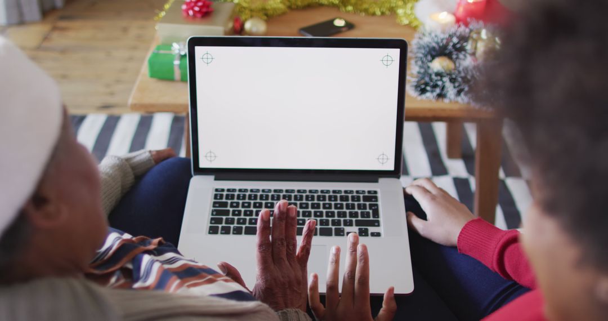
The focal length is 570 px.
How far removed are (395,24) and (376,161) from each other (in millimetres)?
597

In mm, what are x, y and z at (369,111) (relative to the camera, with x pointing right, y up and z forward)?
(121, 90, 1047)

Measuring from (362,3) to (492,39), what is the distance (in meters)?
1.13

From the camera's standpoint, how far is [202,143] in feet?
3.49

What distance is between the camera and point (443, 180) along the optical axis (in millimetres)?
2000

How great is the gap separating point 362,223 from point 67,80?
201cm

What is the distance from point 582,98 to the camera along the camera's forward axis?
36 cm

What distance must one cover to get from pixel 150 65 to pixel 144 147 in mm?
938

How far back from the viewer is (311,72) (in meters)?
1.04

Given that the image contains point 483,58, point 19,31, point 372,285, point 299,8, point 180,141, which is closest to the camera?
point 483,58

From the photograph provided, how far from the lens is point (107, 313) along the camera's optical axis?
20.0 inches

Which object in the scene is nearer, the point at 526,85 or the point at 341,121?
the point at 526,85

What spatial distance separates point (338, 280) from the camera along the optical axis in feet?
2.86

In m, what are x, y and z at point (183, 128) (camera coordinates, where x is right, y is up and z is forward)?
(-0.48, 0.13, 2.25)

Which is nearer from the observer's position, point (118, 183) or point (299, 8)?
point (118, 183)

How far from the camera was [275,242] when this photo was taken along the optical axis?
0.87 metres

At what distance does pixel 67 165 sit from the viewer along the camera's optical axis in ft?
1.77

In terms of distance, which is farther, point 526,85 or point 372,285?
point 372,285

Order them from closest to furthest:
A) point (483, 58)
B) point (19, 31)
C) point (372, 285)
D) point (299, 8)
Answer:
1. point (483, 58)
2. point (372, 285)
3. point (299, 8)
4. point (19, 31)

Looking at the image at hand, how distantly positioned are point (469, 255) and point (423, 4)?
2.52ft

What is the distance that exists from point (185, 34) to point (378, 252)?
72cm

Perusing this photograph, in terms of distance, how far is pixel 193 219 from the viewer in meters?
1.01

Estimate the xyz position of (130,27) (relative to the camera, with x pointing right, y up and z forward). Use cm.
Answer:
(-96, 73, 313)
